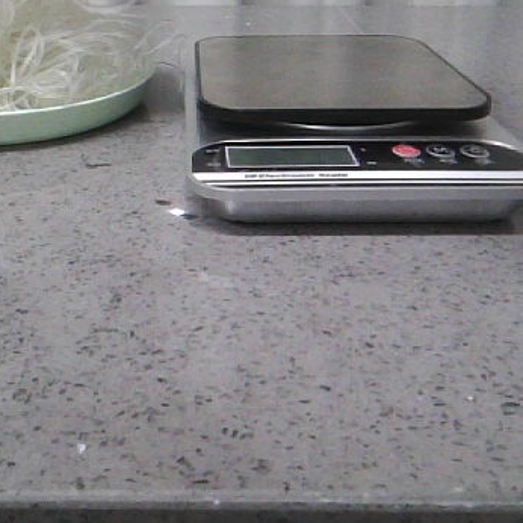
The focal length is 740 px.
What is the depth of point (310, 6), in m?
0.817
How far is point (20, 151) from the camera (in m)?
0.380
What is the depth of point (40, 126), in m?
0.376
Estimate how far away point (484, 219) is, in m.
0.300
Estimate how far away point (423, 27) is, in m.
0.830
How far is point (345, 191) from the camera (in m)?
0.284
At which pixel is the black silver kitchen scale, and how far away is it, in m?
(380, 129), 0.342 m
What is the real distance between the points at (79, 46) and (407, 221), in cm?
19.3
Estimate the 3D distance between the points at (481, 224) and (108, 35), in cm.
21.0
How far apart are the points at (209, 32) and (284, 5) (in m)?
0.112
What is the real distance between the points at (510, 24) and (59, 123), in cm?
63.5
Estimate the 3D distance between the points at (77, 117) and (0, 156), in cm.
4.4
